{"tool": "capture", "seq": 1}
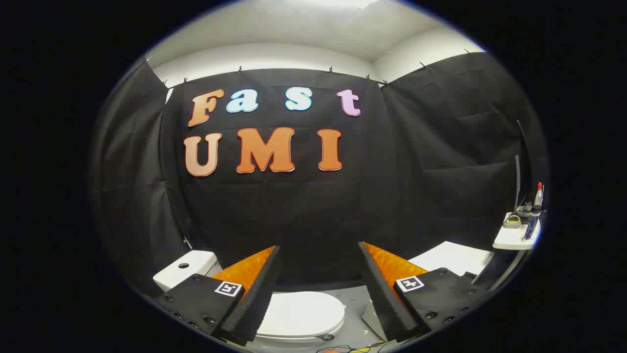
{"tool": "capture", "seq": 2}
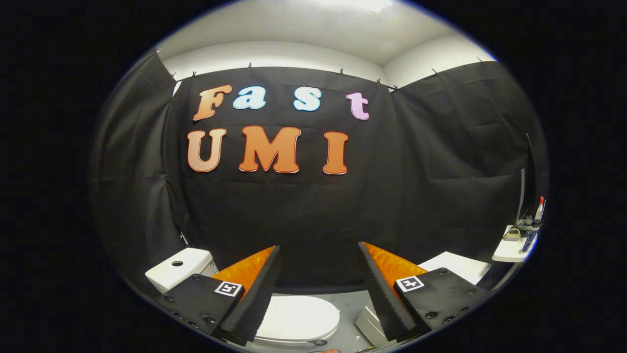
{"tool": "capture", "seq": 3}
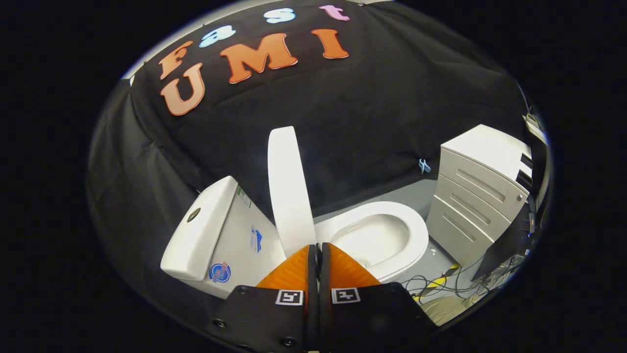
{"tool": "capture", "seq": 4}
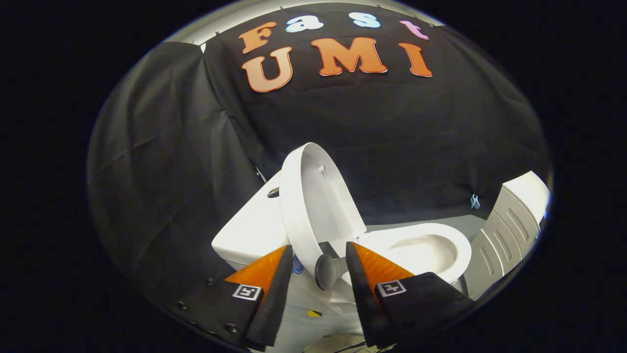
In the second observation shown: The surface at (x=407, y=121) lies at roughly 49.0 in from the camera.
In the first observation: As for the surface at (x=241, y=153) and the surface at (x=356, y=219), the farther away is the surface at (x=356, y=219).
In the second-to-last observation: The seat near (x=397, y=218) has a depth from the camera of 20.9 in.
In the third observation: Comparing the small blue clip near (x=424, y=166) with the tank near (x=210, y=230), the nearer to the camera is the tank.
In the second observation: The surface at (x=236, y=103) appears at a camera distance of 38.3 in.
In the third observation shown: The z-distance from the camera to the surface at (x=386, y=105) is 34.6 in.
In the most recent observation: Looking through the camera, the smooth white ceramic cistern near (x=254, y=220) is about 11.1 in away.
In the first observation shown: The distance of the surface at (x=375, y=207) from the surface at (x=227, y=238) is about 46.1 in.
